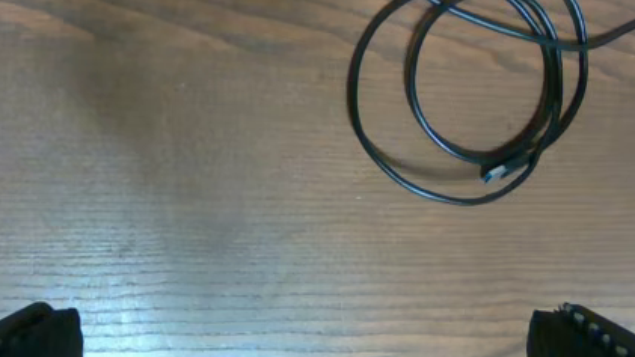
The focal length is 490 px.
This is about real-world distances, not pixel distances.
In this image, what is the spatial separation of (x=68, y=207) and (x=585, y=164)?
0.33 meters

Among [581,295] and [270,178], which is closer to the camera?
[270,178]

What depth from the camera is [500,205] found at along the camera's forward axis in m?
0.33

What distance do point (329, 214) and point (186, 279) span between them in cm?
8.8

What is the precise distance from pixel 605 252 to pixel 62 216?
1.172ft

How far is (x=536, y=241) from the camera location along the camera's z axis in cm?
33.8

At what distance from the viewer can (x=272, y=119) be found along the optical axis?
0.28 metres

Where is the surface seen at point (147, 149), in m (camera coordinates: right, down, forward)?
(-0.090, -0.015, 0.256)

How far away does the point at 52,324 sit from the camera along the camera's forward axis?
3.46 inches

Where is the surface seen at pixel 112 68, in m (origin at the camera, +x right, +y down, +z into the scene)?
(-0.106, -0.057, 0.248)

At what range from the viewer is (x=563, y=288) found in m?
0.35

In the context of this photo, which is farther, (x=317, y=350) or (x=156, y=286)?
(x=317, y=350)

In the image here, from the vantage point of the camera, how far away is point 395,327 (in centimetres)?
30.7

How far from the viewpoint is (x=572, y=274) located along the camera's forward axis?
0.35 m

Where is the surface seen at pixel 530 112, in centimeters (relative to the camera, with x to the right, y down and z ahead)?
(14.4, -4.5, 33.2)

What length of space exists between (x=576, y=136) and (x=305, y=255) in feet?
0.69

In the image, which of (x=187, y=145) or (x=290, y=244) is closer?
(x=187, y=145)

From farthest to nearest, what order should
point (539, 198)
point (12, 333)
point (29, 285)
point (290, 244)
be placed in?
point (539, 198)
point (290, 244)
point (29, 285)
point (12, 333)

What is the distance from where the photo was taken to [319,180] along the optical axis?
11.28 inches

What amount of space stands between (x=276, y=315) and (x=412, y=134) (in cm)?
13.5

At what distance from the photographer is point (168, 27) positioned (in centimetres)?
25.6

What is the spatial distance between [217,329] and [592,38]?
31.9cm

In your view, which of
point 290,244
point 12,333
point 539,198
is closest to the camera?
point 12,333
